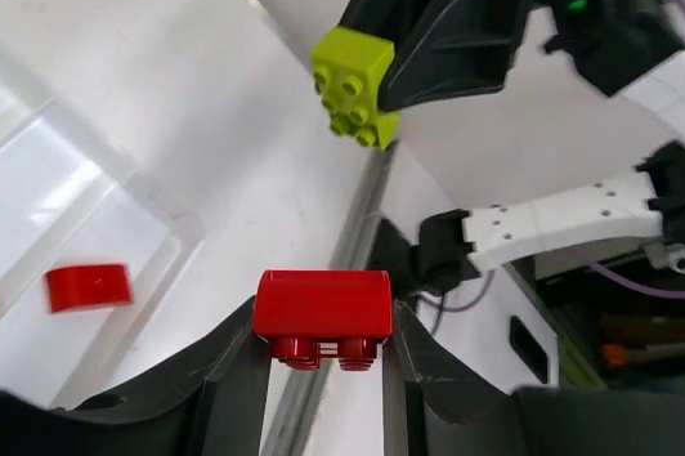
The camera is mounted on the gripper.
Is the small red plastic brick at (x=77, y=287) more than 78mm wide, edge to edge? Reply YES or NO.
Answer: NO
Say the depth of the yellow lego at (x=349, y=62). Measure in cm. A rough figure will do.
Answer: 21cm
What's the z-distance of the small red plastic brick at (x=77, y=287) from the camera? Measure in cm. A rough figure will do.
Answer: 37cm
